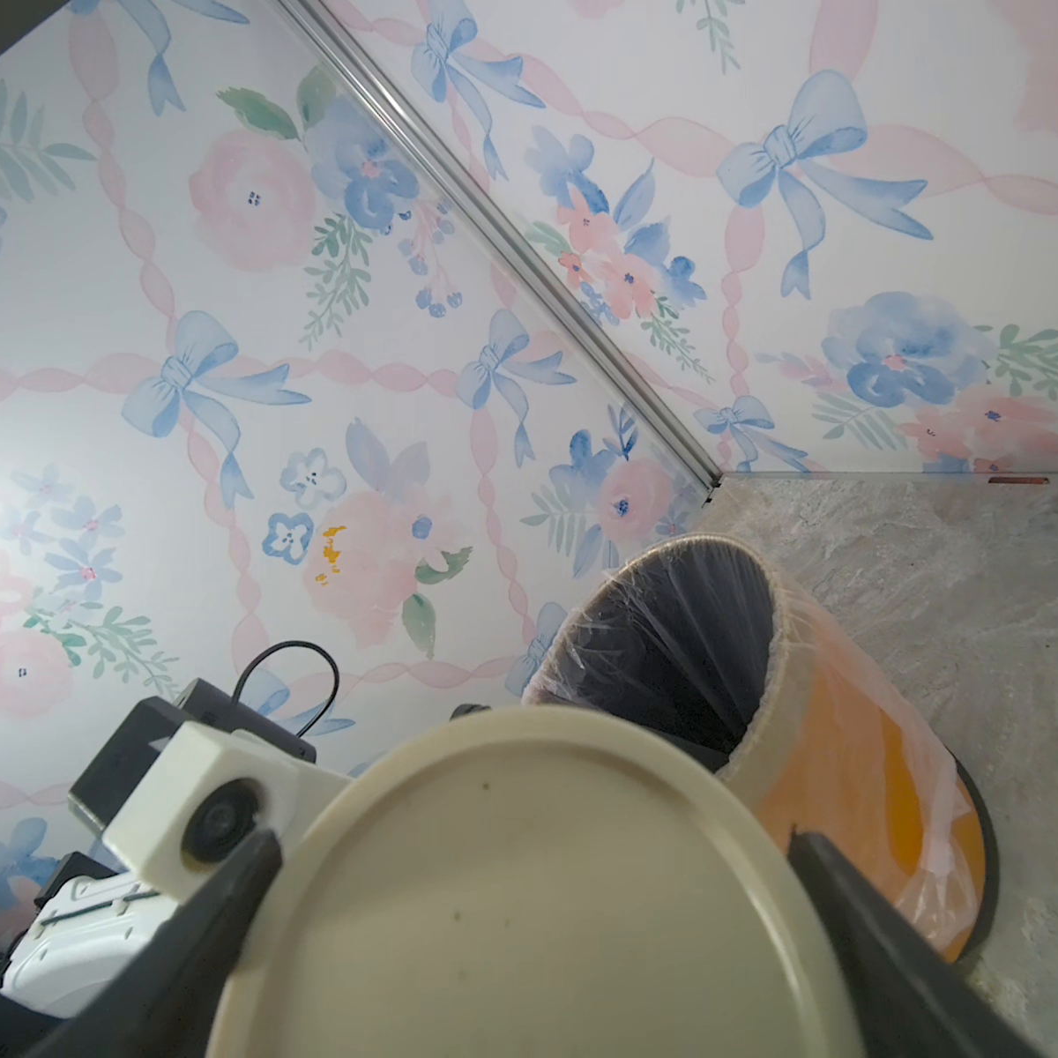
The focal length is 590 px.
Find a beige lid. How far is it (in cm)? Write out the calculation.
Location: (533, 894)
Edge pixels: (273, 884), (797, 881)
Span in the image = sqrt((797 - 273)^2 + (884 - 881)^2) = 524 px
Real span: about 7.3 cm
Distance = focal length * real span / span in the image = 590 * 7.3 / 524 = 8.2 cm
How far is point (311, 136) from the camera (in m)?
0.721
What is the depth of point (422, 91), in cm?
71.4
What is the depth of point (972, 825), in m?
0.397
